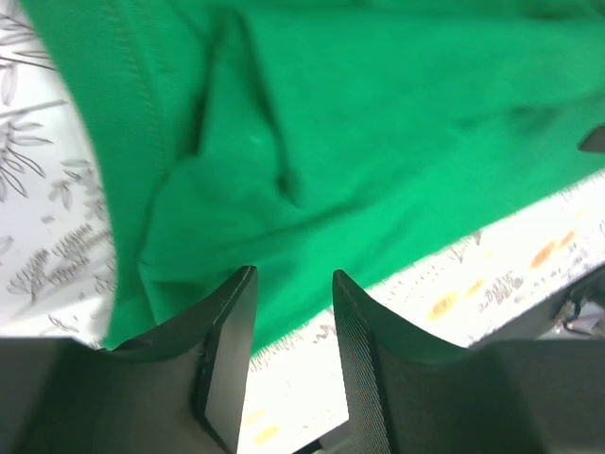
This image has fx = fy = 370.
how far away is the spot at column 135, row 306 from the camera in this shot 146 millimeters
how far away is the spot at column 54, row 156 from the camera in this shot 107 millimeters
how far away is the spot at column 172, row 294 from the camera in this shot 145 millimeters
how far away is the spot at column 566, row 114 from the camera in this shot 221 millimeters
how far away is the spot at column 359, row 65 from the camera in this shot 116 millimeters
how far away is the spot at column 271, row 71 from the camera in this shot 104 millimeters
